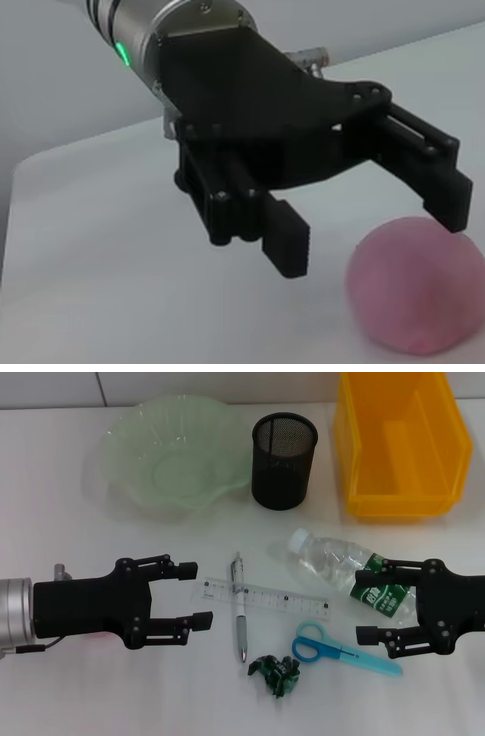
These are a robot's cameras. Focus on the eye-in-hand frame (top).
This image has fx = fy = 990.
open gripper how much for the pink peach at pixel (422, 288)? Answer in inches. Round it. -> The pink peach at pixel (422, 288): about 3 inches.
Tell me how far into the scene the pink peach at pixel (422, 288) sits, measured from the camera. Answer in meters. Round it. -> I'd say 0.45 meters.
